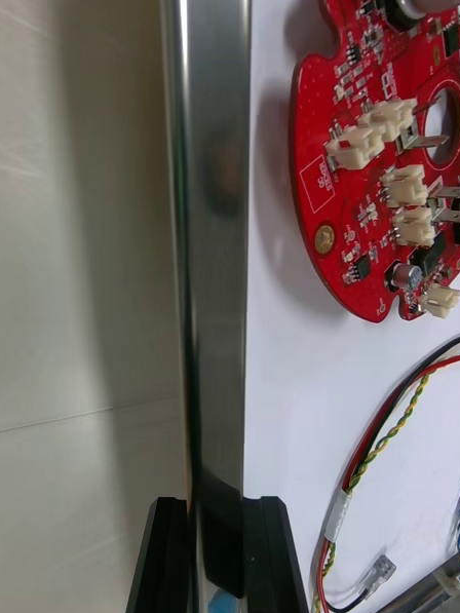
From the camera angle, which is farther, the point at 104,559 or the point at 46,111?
the point at 104,559

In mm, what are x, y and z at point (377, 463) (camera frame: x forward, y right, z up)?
(200, 73, -78)

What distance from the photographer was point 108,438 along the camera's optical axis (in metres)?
0.126

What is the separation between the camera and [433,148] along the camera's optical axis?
0.138m

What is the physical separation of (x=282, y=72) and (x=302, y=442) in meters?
0.134

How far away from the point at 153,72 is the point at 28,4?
27 millimetres

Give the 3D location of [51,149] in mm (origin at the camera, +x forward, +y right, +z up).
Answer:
(92, -41, 36)

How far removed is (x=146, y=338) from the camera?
11.8 cm

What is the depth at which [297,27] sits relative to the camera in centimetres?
10.6

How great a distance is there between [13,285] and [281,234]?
0.077m

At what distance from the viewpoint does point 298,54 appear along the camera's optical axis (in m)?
0.109

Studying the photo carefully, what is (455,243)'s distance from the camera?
15.3 cm

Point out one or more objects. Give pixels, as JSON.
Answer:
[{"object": "round red circuit board", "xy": [380, 190]}]

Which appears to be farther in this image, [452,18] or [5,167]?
[452,18]

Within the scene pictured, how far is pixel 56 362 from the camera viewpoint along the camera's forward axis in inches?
4.36

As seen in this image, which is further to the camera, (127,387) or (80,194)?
(127,387)

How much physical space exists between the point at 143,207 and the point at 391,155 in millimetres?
80

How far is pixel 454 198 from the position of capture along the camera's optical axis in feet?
0.478
